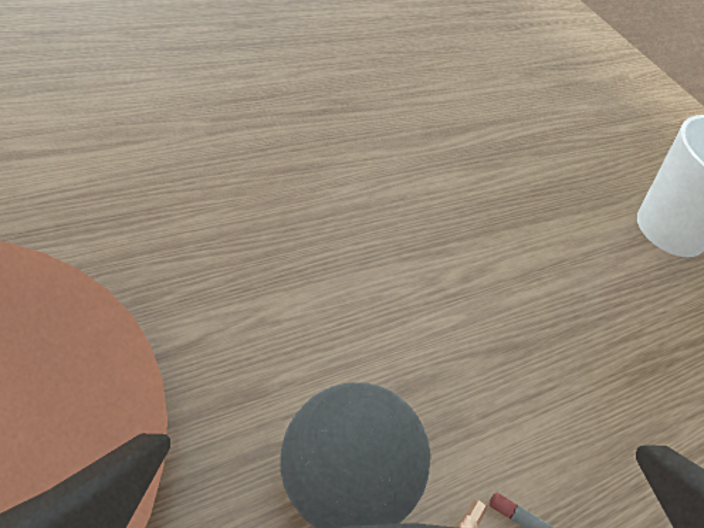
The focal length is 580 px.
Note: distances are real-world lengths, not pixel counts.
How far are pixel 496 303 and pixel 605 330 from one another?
78 millimetres

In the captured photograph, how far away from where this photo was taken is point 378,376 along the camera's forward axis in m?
0.332

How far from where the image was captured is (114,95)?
0.451 m

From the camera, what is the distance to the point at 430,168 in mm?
458

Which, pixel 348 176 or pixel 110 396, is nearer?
pixel 110 396

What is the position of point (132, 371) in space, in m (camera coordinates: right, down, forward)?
(-0.108, 0.053, 0.290)

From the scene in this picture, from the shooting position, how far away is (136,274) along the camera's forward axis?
13.84 inches

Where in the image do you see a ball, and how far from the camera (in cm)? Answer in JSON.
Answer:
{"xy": [355, 457], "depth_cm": 23.1}

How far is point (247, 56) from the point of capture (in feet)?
1.684

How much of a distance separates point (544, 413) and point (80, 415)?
0.821 ft

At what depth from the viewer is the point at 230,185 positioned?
1.348ft

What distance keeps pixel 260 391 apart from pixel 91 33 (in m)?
0.357

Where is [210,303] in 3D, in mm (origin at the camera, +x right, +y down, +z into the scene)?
(-83, 23, 347)

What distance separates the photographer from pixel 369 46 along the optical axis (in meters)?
0.558

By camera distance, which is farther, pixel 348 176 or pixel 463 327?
pixel 348 176

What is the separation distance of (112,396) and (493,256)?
0.849ft

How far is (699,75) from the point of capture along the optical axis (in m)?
2.412

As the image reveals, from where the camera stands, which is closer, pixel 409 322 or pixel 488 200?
pixel 409 322
